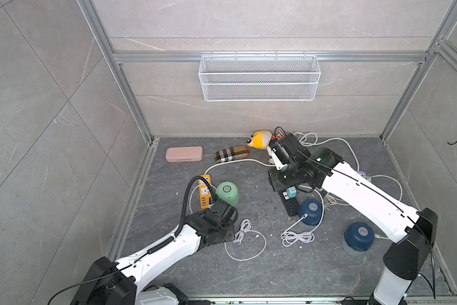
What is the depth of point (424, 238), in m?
0.427
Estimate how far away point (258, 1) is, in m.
0.809
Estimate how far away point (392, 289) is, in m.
0.586
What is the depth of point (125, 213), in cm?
102.3
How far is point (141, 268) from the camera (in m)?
0.454
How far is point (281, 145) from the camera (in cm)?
60.4
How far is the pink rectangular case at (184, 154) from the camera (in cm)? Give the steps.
Endpoints: (165, 154), (202, 154)
Actual span ≈ 16.9 cm
Span in pixels = 202 - 165 = 37 px
Focal length ≈ 250 px
Depth = focal length * actual span / span in pixels = 250 * 16.9 / 37 = 114.2 cm
